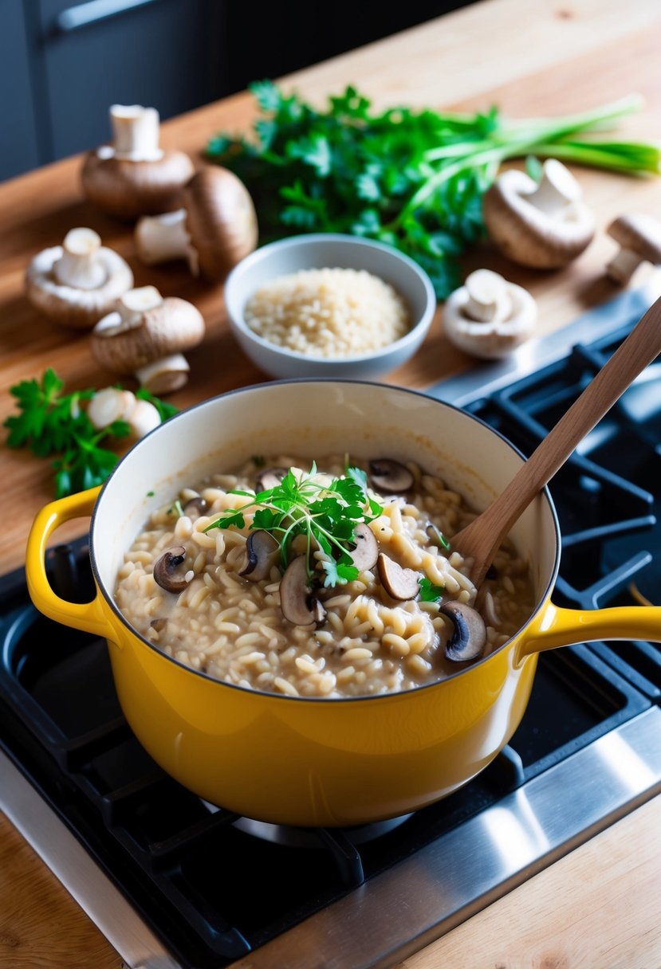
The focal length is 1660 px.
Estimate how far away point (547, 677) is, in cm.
80.3
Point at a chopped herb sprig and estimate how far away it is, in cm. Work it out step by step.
Pixel: (311, 516)
Edges: (222, 512), (371, 520)
Size in the image = sqrt((371 - 222)^2 + (520 - 512)^2) = 149 px
Actual size: about 6.5 cm
Distance from the camera = focal length * actual size / size in the image = 1660 * 6.5 / 149 = 72.4 cm
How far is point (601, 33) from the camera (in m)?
1.285
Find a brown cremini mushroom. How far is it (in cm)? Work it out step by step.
Pixel: (203, 225)
Edges: (143, 260), (251, 198)
Size in the image = sqrt((251 - 143)^2 + (260 - 198)^2) = 125 px
Actual size: about 7.7 cm
Distance from the camera = focal length * actual size / size in the image = 1660 * 7.7 / 125 = 102.3 cm
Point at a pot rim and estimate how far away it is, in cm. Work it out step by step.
Pixel: (322, 699)
Edges: (89, 539), (558, 555)
Size in the image = sqrt((558 - 89)^2 + (555 - 539)^2) = 469 px
Actual size: about 19.1 cm
Distance from the camera = focal length * actual size / size in the image = 1660 * 19.1 / 469 = 67.6 cm
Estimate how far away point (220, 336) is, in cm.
101.3
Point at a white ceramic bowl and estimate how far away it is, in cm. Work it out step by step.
Pixel: (329, 259)
Edges: (225, 300), (434, 304)
Size in the image = sqrt((434 - 225)^2 + (304 - 300)^2) = 209 px
Actual size: about 12.7 cm
Distance from the camera = focal length * actual size / size in the image = 1660 * 12.7 / 209 = 100.9 cm
